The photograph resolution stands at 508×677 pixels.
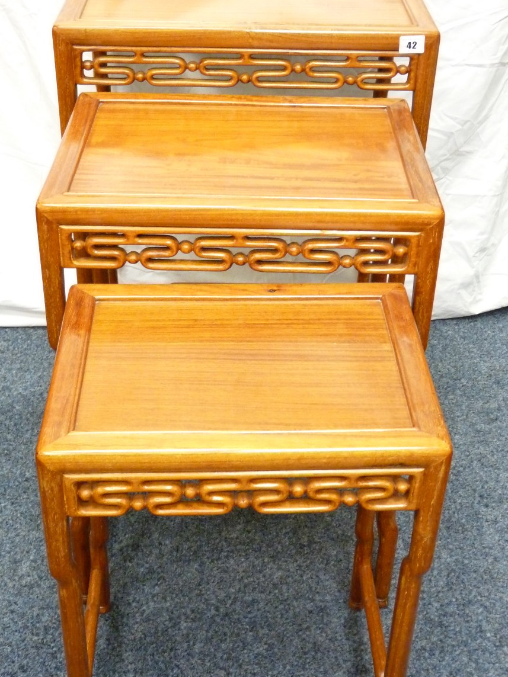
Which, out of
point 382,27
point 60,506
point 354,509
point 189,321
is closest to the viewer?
point 60,506

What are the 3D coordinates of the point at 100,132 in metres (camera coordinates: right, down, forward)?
(-0.21, -0.28, 1.17)

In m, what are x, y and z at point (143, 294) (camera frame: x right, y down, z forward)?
(-0.13, -0.05, 1.00)

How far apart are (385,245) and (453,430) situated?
651 millimetres

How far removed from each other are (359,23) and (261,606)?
85 cm

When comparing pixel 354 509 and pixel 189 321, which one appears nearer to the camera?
pixel 189 321

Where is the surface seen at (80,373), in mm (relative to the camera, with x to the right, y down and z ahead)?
(-179, 36, 892)

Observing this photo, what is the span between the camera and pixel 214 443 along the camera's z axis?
81cm

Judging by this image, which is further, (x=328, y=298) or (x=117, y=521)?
(x=117, y=521)

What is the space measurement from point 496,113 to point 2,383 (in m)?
1.07

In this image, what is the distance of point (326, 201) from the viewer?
1.02 m

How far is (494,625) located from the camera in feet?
4.12

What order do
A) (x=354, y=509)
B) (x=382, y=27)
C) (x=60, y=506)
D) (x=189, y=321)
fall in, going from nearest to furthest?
(x=60, y=506), (x=189, y=321), (x=382, y=27), (x=354, y=509)

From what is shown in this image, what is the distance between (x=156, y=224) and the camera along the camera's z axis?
102cm

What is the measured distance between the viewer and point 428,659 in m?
1.21

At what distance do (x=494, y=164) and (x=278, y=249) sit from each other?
31.2 inches

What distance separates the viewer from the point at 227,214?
101 centimetres

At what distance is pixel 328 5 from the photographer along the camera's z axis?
1282 millimetres

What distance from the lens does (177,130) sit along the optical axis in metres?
1.17

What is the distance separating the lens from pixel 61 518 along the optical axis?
0.83 meters

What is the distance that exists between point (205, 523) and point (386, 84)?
28.9 inches

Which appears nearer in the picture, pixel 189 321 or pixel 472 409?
pixel 189 321

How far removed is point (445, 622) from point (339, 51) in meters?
0.83
